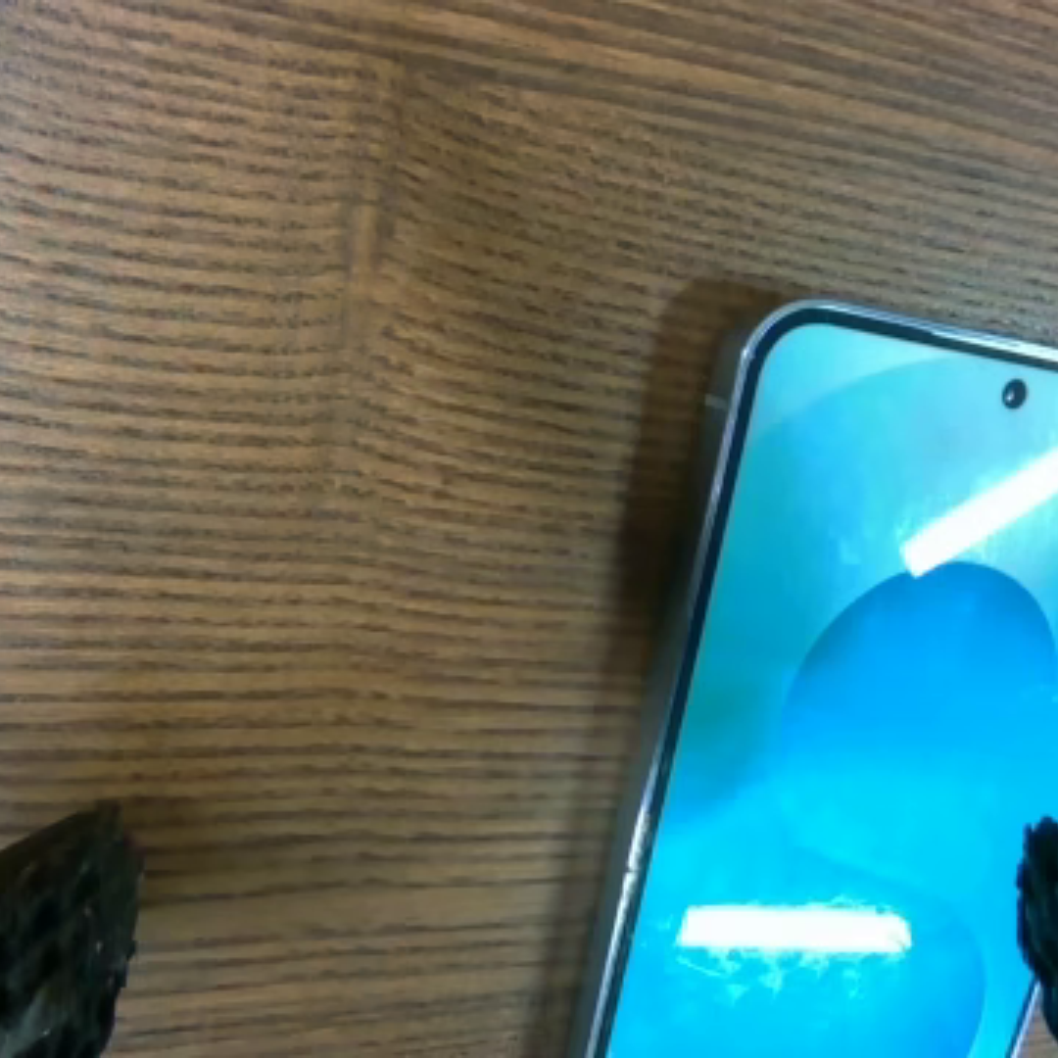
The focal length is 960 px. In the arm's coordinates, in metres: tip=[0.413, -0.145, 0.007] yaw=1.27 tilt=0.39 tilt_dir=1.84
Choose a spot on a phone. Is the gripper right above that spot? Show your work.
Phone: pixel (956, 483)
Spot straight below the gripper: (535, 781)
Gap right in the image ≈ 0.048 m
Gap up in the image ≈ 0.035 m
Image right, in the arm's axes = (cos(yaw), sin(yaw)) = (cos(1.27), sin(1.27)) = (0.296, 0.955)
Image up, in the arm's axes = (-sin(yaw), cos(yaw)) = (-0.955, 0.296)
Move = gap right × image right + gap up × image up = 0.048 × (0.296, 0.955) + 0.035 × (-0.955, 0.296) = (-0.019, 0.056) m
New position = tip + move = (0.413, -0.145) + (-0.019, 0.056) = (0.394, -0.089) m
Length of the move = √((-0.019)² + 0.056²) = 0.059 m
Lined up (within 0.02 m)? 0.059 ≥ 0.02, so no
